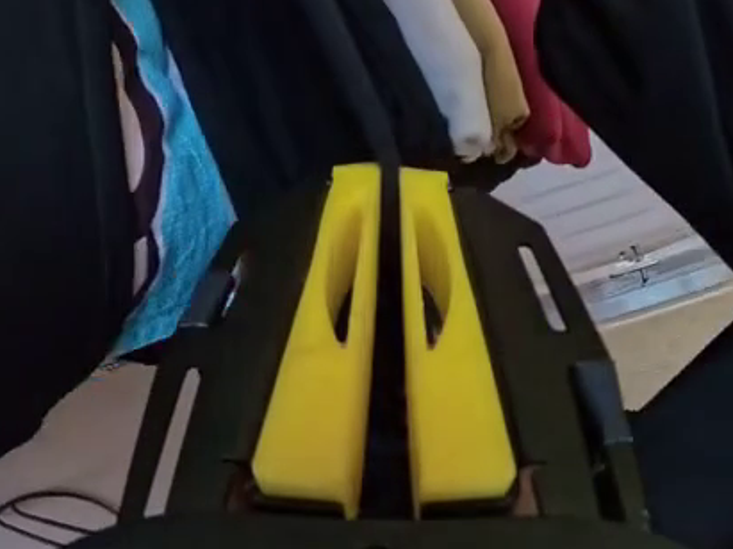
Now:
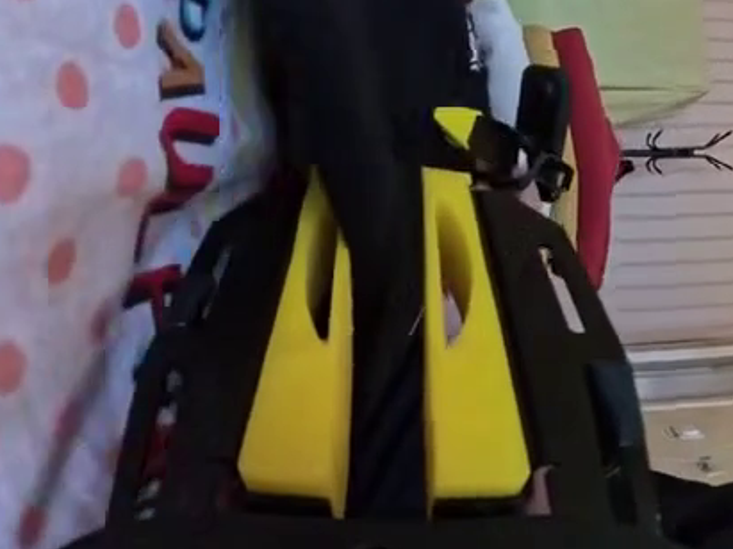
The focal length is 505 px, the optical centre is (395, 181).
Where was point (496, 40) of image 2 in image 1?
out of view
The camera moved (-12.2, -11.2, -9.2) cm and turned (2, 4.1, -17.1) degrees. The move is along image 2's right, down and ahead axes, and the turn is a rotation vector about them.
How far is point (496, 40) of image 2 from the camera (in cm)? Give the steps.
Same point in image 1: out of view, so can't triangulate
Depth ≈ 63.3 cm
